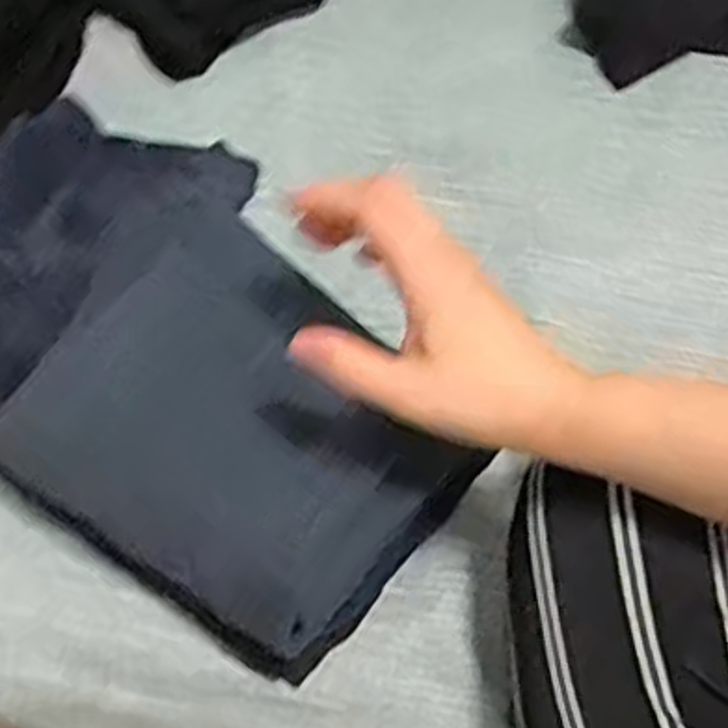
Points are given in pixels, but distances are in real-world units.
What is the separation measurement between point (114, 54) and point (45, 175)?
0.131 meters

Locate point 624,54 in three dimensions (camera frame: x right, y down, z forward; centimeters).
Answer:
(18.0, -21.3, 71.9)

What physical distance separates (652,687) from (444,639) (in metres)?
0.137

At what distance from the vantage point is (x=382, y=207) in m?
0.444

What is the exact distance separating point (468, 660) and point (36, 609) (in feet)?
0.739

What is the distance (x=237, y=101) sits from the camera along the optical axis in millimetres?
685

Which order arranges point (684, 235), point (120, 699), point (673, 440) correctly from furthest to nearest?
point (684, 235) > point (120, 699) > point (673, 440)

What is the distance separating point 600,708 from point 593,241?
12.16 inches

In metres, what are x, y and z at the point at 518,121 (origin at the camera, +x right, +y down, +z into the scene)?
(0.101, -0.159, 0.684)

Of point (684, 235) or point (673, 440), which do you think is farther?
point (684, 235)

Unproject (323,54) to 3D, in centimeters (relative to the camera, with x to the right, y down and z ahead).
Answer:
(-2.7, -20.6, 69.8)

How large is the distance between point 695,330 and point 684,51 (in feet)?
0.703

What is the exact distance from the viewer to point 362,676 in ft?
1.783

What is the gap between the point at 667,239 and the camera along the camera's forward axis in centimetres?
65.9

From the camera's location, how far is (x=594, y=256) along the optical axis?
652 millimetres

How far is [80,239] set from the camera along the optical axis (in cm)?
60.0

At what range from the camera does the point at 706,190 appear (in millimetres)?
672

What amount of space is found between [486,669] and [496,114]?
0.351 metres

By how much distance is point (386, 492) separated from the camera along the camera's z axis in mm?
499

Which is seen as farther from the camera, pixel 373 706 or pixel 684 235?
pixel 684 235

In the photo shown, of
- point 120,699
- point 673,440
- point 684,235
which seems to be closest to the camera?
point 673,440

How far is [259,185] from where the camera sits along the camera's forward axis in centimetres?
66.0

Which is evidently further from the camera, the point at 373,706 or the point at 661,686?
the point at 373,706
